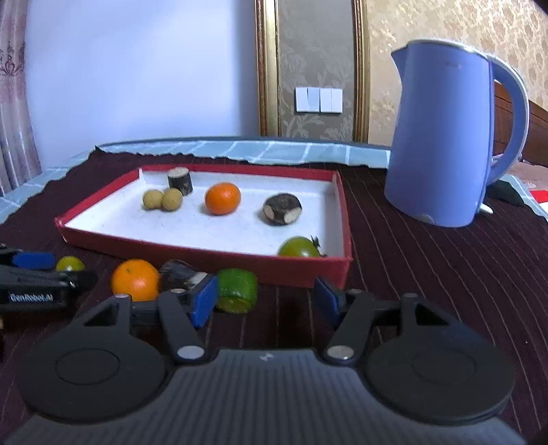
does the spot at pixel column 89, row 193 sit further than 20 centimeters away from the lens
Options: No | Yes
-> Yes
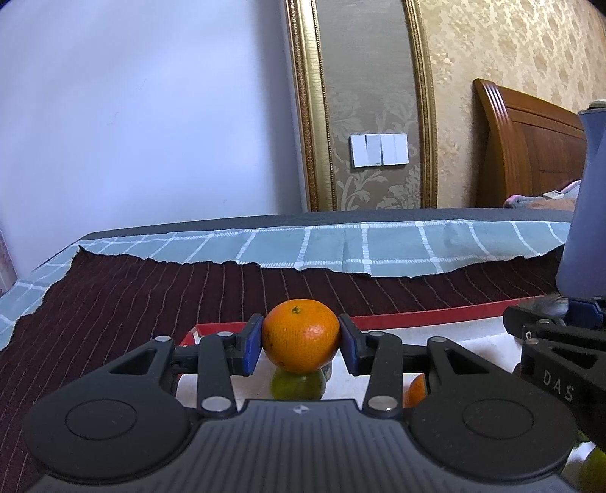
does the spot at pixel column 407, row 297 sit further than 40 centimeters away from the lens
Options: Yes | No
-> No
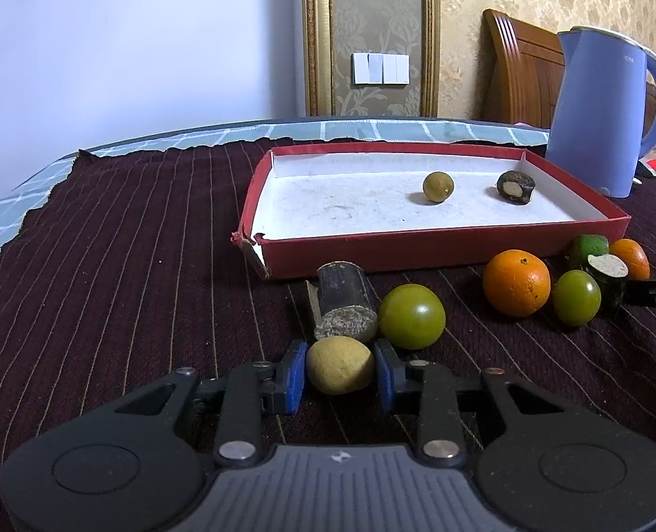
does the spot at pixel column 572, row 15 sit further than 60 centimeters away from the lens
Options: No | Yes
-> Yes
